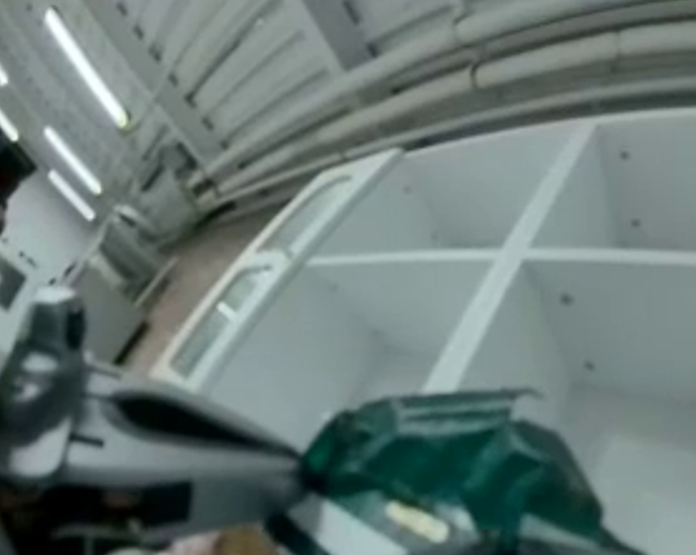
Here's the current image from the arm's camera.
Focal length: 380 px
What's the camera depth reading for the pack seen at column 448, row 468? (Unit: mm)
Close to 125 mm.

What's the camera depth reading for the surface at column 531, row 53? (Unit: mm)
Somewhere near 1029 mm.

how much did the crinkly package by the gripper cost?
can't tell from the photo.

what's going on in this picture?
a gripper is up against a crinkly dark green package in front of a white shelf unit with open compartments, in a room with pipes and strip lights overhead.

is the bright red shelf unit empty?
the shelf unit is white, not red, and the compartments in view look empty.

